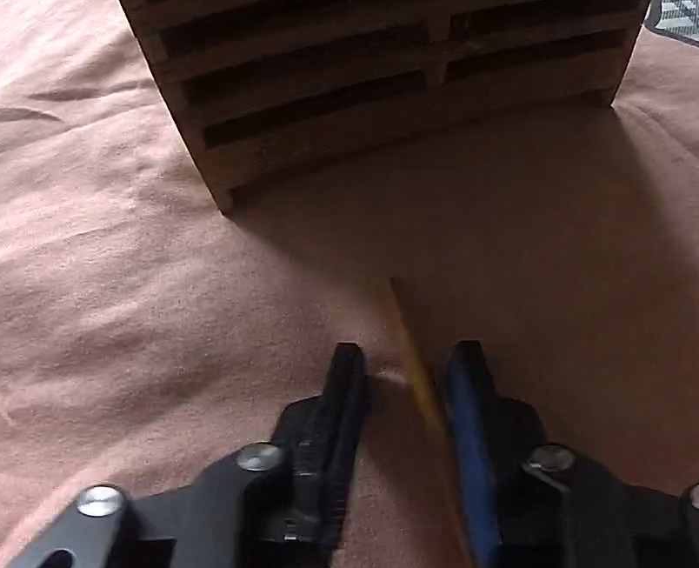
**Question:** Is it more than 0.05 m from the camera to the spot at (449, 471)?
**Answer:** Yes

**Question:** What distance separates the spot at (569, 39) from the camera? Roughly is fine.
**Answer:** Approximately 0.14 m

**Question:** Quick one: depth of the spot at (129, 14)? Roughly is fine.
**Answer:** Approximately 0.09 m

**Question:** how far away is the spot at (248, 4) from the camera in this shot
Roughly is fine.
**Answer:** Approximately 0.10 m

**Question:** Which one is deeper in the image, the spot at (260, 517) or the spot at (441, 468)?
**Answer:** The spot at (441, 468)

**Question:** What's the distance to the spot at (127, 446) from the camera position? Roughly is fine.
**Answer:** Approximately 0.12 m

